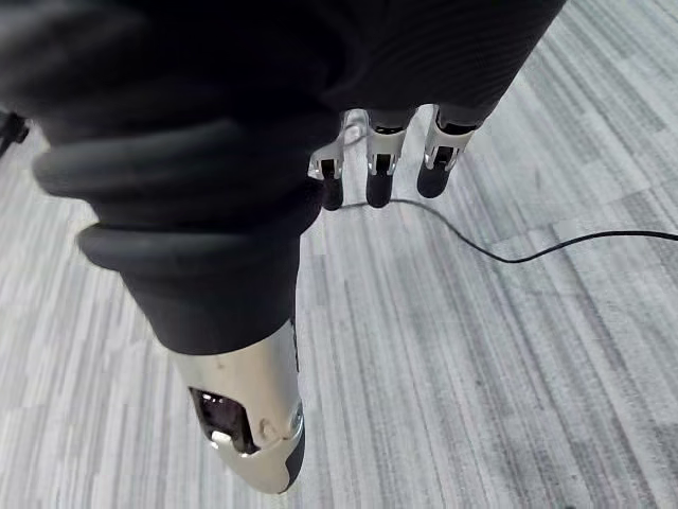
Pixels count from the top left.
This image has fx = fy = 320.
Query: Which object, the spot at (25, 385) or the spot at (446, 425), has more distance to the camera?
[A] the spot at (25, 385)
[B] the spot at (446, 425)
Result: [A] the spot at (25, 385)
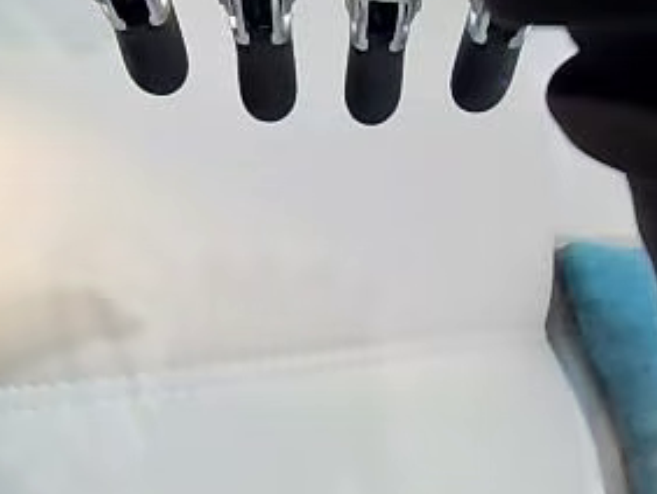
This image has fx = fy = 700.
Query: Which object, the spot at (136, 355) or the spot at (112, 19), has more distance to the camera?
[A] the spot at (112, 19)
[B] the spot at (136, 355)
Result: [B] the spot at (136, 355)
